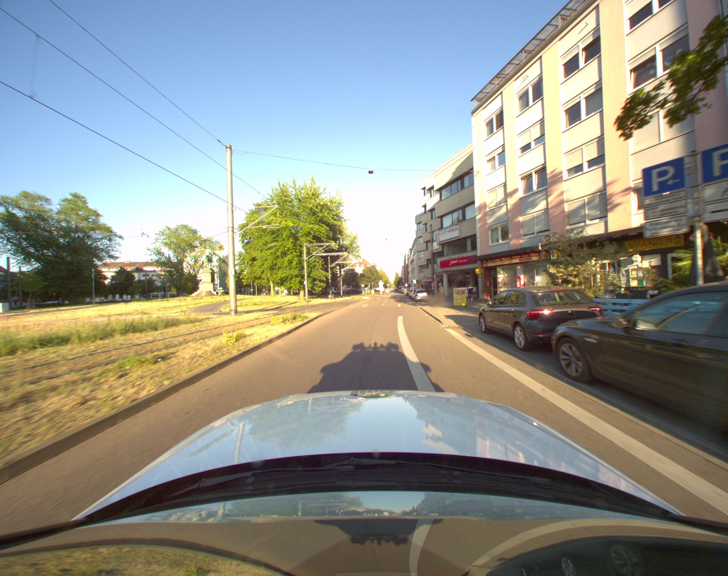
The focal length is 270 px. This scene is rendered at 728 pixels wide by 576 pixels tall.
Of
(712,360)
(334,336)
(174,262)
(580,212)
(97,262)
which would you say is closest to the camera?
(712,360)

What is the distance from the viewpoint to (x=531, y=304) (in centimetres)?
617

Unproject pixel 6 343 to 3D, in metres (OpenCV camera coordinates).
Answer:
(-9.58, 1.49, 7.20)

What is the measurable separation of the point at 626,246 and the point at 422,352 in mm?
14197

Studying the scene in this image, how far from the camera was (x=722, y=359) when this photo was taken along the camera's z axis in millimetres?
2371

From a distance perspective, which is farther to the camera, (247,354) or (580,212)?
(580,212)

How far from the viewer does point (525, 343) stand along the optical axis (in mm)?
6132

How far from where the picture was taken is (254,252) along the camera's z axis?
144ft

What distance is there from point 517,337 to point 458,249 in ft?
116

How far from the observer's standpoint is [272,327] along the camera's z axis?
35.1 ft

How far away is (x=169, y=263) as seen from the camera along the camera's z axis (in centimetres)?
7777

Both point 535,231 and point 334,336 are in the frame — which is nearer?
point 334,336

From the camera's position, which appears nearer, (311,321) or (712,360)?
(712,360)

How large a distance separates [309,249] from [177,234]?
6509 cm

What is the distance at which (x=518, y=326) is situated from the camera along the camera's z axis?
21.3 feet

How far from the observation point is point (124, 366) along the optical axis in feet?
17.6

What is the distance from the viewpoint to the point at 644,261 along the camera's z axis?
42.7 ft

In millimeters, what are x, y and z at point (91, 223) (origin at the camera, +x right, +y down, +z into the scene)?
(-57432, -12805, 56366)

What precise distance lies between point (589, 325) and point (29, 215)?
7479 centimetres

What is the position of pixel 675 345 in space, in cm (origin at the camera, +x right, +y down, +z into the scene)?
(309, 59, 275)

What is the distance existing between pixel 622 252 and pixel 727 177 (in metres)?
11.6

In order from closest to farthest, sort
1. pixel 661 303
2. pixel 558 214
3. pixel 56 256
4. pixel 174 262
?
pixel 661 303, pixel 558 214, pixel 56 256, pixel 174 262

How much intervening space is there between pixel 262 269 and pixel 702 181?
127 feet
